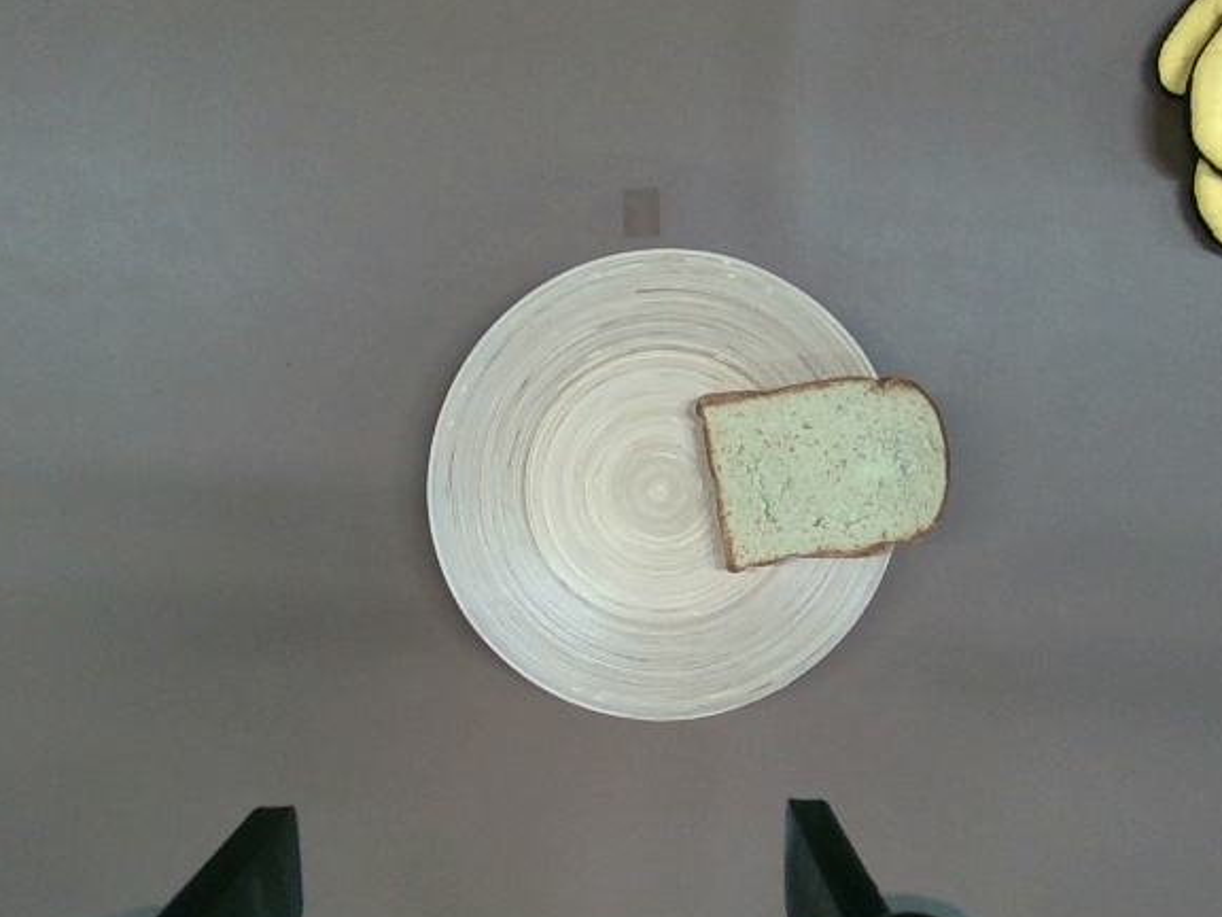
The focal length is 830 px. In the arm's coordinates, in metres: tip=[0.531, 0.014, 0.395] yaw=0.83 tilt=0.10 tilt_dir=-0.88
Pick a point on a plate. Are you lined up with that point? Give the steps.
Plate: pixel (571, 489)
Going straight down, the gripper lands at: (591, 491)
Offset right in the picture ≈ -0.013 m
Offset up in the picture ≈ 0.001 m
Picture right, in the arm's axes = (cos(yaw), sin(yaw)) = (cos(0.83), sin(0.83)) = (0.675, 0.738)
Picture up, in the arm's axes = (-sin(yaw), cos(yaw)) = (-0.738, 0.675)
Move = offset right * picture right + offset up * picture up = -0.013 * (0.675, 0.738) + 0.001 * (-0.738, 0.675) = (-0.010, -0.009) m
Target = tip + move = (0.531, 0.014) + (-0.010, -0.009) = (0.521, 0.005) m
Length of the move = sqrt((-0.010)^2 + (-0.009)^2) = 0.013 m
Lined up (within 0.02 m)? 0.013 < 0.02, so yes
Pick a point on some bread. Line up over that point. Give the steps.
Bread: pixel (830, 468)
Going straight down, the gripper lands at: (591, 491)
Offset right in the picture ≈ 0.147 m
Offset up in the picture ≈ 0.018 m
Picture right, in the arm's axes = (cos(yaw), sin(yaw)) = (cos(0.83), sin(0.83)) = (0.675, 0.738)
Picture up, in the arm's axes = (-sin(yaw), cos(yaw)) = (-0.738, 0.675)
Move = offset right * picture right + offset up * picture up = 0.147 * (0.675, 0.738) + 0.018 * (-0.738, 0.675) = (0.086, 0.121) m
Target = tip + move = (0.531, 0.014) + (0.086, 0.121) = (0.617, 0.135) m
Length of the move = sqrt(0.086^2 + 0.121^2) = 0.148 m
Lined up to begin with (within 0.02 m)? 0.148 >= 0.02, so no
